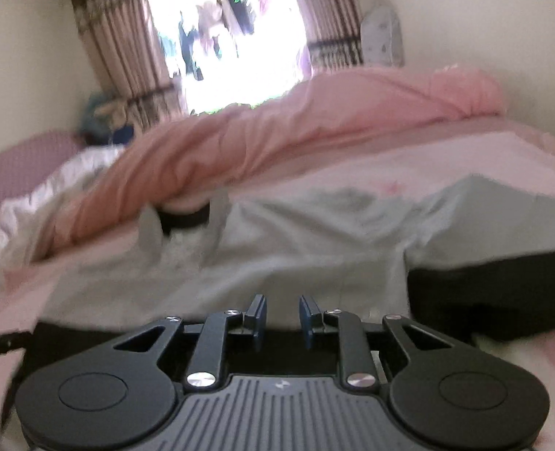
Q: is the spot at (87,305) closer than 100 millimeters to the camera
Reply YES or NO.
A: NO
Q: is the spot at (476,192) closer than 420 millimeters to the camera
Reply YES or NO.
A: YES
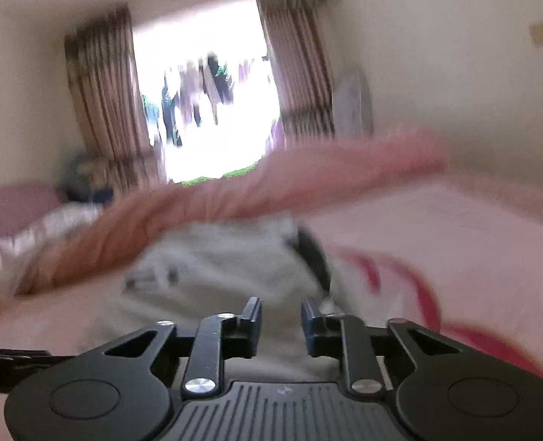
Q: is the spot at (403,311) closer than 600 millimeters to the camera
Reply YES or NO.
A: YES
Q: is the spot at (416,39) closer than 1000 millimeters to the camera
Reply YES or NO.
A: NO
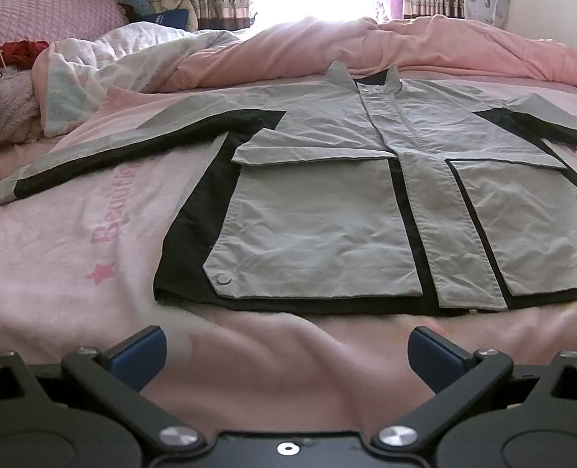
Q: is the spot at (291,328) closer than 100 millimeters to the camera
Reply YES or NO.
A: NO
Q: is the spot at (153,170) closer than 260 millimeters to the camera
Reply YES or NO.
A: NO
